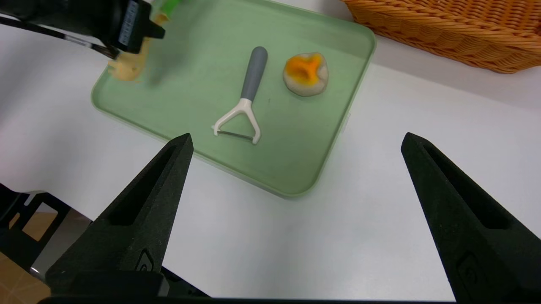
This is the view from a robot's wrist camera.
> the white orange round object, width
2.3 in
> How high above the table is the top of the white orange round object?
1.8 in
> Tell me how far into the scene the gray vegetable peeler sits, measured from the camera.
15.3 in
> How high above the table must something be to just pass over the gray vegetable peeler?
0.9 in
